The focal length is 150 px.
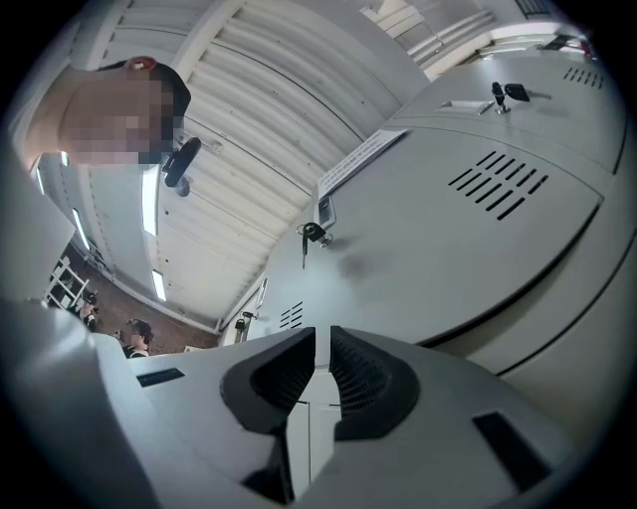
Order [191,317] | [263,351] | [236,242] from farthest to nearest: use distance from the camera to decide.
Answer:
[191,317] → [236,242] → [263,351]

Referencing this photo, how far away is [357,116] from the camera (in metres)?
0.997

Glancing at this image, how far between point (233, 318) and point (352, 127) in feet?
12.453

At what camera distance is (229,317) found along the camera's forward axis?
9.754ft

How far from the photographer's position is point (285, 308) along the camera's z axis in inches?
9.99

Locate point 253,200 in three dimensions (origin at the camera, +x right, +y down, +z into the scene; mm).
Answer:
(-707, -573, 1490)

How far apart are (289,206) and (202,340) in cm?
393.4

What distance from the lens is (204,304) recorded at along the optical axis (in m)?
2.932

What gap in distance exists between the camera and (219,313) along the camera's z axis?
3.235 metres

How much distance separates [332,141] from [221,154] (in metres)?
1.057

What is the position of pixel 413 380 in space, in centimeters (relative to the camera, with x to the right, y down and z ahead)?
(3.5, 4.8, 4.1)

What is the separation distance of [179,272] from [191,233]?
1205mm

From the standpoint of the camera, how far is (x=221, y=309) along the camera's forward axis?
3074 mm

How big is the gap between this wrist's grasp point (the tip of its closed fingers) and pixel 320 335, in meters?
0.067

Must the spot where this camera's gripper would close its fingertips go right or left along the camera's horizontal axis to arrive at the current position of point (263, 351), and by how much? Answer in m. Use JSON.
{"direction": "left", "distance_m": 0.020}

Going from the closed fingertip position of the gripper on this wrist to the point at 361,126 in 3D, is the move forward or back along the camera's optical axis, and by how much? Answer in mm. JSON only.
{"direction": "forward", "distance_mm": 948}

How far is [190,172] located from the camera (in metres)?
1.187

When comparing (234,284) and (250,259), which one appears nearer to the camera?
(250,259)

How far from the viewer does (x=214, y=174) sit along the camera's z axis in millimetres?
1249

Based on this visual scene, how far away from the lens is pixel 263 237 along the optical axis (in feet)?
5.950

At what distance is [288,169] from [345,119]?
687 mm

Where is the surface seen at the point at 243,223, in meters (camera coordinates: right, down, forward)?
(-0.901, -0.362, 1.658)

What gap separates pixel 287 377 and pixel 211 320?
4.655m

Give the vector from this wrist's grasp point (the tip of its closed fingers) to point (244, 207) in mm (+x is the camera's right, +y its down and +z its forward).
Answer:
(-823, -568, 1423)

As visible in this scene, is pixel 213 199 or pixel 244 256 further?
pixel 244 256

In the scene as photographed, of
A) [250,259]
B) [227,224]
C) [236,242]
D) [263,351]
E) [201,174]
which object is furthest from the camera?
[250,259]

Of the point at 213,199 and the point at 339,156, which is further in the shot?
the point at 213,199
